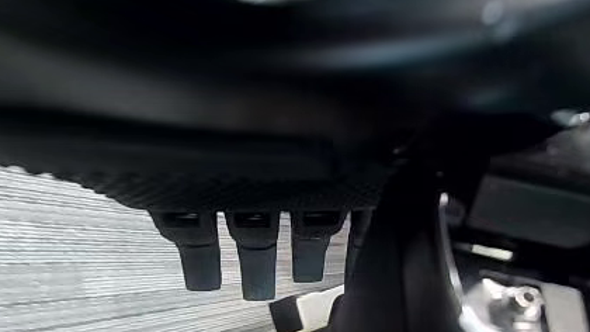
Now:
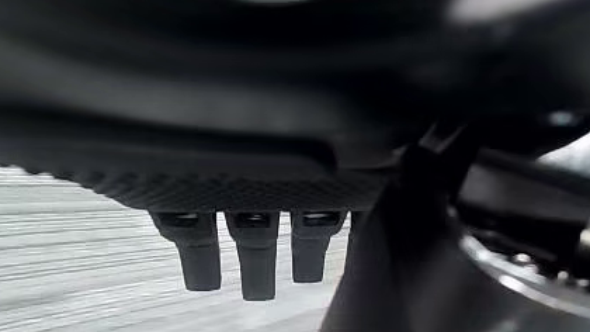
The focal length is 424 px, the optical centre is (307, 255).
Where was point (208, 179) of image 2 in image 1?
on the gripper
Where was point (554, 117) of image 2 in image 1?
on the gripper
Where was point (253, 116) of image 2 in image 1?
on the gripper
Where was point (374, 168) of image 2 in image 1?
on the gripper
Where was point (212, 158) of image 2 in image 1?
on the gripper
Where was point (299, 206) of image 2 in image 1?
on the gripper
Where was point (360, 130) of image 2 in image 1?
on the gripper
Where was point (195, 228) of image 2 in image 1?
on the gripper
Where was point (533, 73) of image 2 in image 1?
on the gripper
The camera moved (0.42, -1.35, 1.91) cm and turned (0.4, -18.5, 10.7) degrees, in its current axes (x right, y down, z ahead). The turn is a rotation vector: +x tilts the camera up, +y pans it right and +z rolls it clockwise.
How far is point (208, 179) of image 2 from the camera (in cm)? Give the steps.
Match in image 1: it moves with the camera, so can't triangulate
Depth by eye ≈ 7.2 cm
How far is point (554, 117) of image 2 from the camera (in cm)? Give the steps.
Match in image 1: it moves with the camera, so can't triangulate
Depth by eye ≈ 5.5 cm
